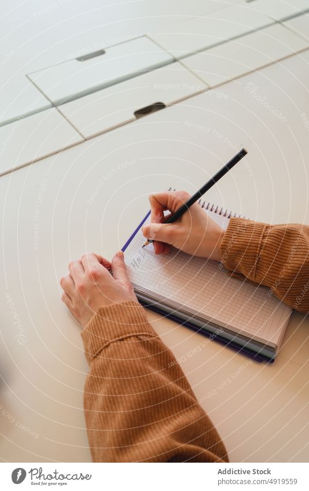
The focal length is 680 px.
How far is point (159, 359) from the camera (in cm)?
69.7
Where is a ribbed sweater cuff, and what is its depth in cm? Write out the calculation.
Pixel: (114, 327)
Edges: (83, 342), (144, 312)
Size in the image = sqrt((144 - 83)**2 + (342 - 312)**2) = 68 px
Real size ~ 7.1 cm
Depth = focal length * real size / size in the image = 680 * 7.1 / 68 = 71.0 cm
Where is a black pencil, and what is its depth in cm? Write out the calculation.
Pixel: (204, 188)
Edges: (143, 246), (246, 150)
Size in the image = sqrt((246 - 143)**2 + (246 - 150)**2) = 141 px
Real size ~ 16.2 cm
Depth = focal length * real size / size in the image = 680 * 16.2 / 141 = 78.1 cm
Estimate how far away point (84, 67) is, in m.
1.062
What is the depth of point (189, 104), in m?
1.013
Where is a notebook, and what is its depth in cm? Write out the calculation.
Pixel: (208, 294)
Edges: (124, 244), (282, 339)
Size in the image = sqrt((282 - 124)**2 + (339 - 244)**2) = 184 px
Real size ~ 20.4 cm
Depth = focal length * real size / size in the image = 680 * 20.4 / 184 = 75.4 cm
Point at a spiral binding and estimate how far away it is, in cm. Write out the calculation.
Pixel: (217, 209)
Edges: (197, 202), (243, 217)
Size in the image = sqrt((243 - 197)**2 + (217 - 202)**2) = 48 px
Real size ~ 6.1 cm
Depth = focal length * real size / size in the image = 680 * 6.1 / 48 = 86.4 cm
